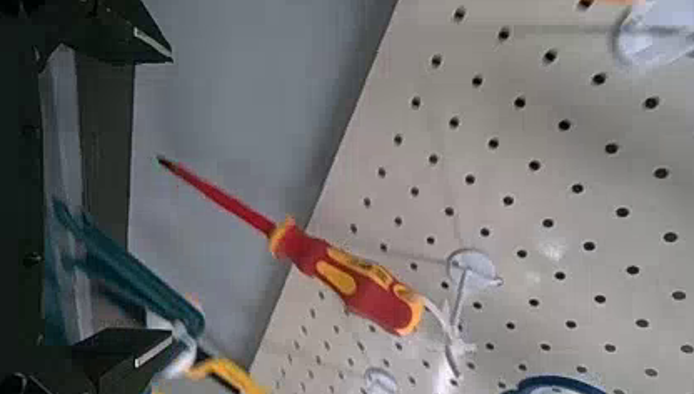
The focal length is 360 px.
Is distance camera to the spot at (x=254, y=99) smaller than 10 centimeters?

Nope

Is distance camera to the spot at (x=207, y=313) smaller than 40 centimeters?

Nope

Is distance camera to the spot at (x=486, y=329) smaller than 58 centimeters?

Yep

